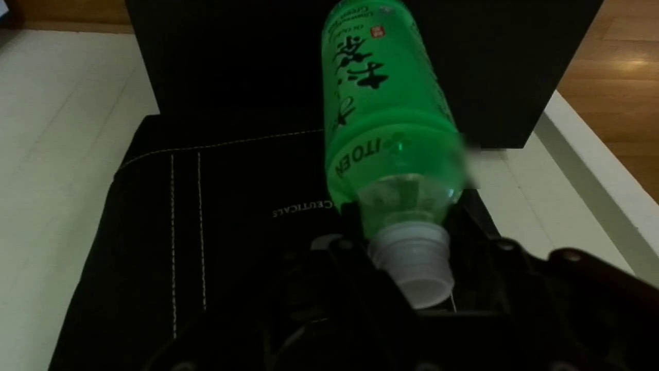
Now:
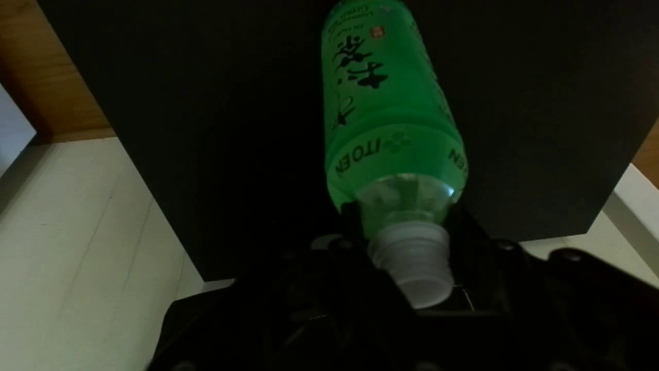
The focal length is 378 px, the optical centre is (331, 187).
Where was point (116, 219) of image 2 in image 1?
[83, 100]
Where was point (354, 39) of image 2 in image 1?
moved
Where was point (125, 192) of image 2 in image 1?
[95, 80]
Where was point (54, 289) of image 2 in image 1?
[14, 148]
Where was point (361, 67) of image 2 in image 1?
moved
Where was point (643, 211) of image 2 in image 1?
[573, 137]
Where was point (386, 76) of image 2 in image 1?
moved
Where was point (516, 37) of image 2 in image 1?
out of view
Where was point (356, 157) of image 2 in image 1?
moved
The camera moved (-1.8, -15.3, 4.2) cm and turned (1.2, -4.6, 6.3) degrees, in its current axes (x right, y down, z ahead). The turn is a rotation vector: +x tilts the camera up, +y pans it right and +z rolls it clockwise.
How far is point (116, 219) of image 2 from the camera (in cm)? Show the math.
Match in image 1: (83, 100)
Lens distortion: small
Without the rotation = (83, 100) rotated by (-1.2, 4.6, -6.3) degrees = (118, 137)
Disparity in y = 137 - 219 = -82 px
Pixels from centre = 137 - 187 = -50 px
Depth = (focal length * move down - pixels from centre * move ahead) / disparity = (378 * (-15.3) - (-50) * 4.2) / (-82) = (-5783.4 - (-210)) / (-82) = -5573.4 / (-82) = 68.0 cm
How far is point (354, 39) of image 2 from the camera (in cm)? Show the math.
Match in image 1: it moved, so can't triangulate
Depth: about 21.3 cm
